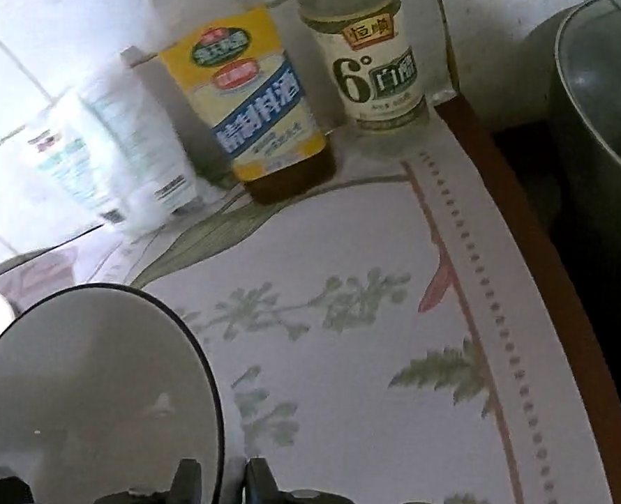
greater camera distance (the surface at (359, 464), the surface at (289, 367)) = the surface at (289, 367)
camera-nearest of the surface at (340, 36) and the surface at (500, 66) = the surface at (340, 36)
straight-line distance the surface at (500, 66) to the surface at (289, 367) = 315 millimetres
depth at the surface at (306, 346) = 341 millimetres
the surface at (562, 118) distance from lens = 295 millimetres
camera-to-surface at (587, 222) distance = 299 millimetres
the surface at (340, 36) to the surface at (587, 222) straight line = 192 millimetres
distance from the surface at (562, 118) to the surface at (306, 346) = 227 millimetres
